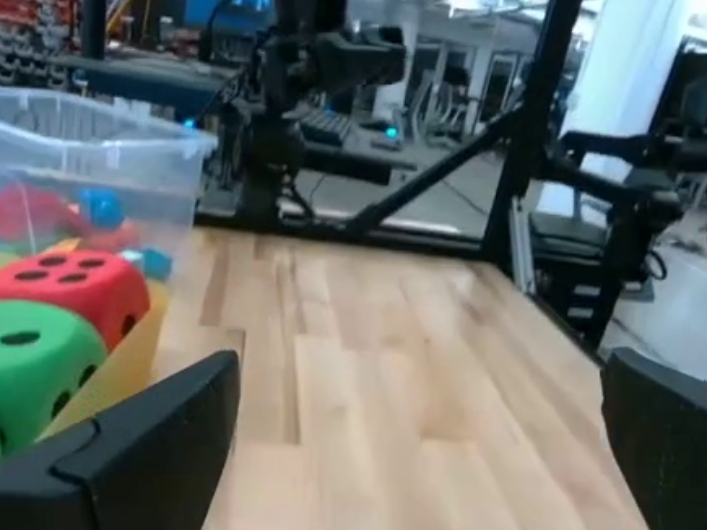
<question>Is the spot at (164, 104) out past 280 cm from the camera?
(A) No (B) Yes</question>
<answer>(A)</answer>
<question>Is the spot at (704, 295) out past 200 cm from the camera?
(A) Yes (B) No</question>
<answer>(A)</answer>
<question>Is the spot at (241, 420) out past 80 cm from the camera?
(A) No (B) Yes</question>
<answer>(A)</answer>
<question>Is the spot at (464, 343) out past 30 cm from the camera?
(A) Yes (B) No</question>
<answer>(A)</answer>
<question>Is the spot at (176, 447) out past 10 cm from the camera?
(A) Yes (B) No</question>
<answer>(B)</answer>
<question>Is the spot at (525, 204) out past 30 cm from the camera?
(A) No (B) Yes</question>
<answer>(B)</answer>
